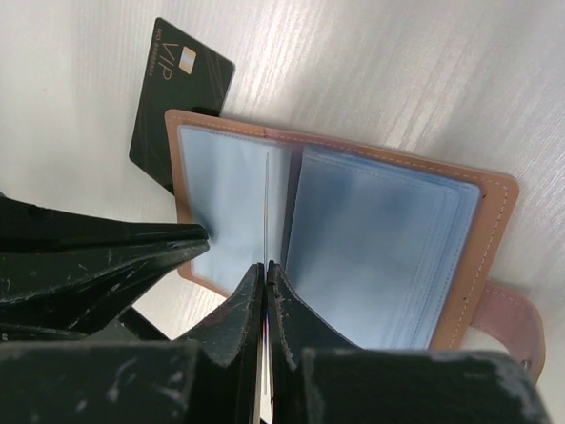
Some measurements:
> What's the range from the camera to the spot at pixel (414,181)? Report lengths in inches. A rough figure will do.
6 in.
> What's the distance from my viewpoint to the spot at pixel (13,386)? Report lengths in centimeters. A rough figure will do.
3 cm.
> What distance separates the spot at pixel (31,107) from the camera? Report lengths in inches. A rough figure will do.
11 in.
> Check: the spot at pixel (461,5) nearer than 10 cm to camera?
No.
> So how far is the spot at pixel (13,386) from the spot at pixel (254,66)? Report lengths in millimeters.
158 mm.
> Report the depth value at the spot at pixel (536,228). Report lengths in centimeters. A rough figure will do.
13 cm.
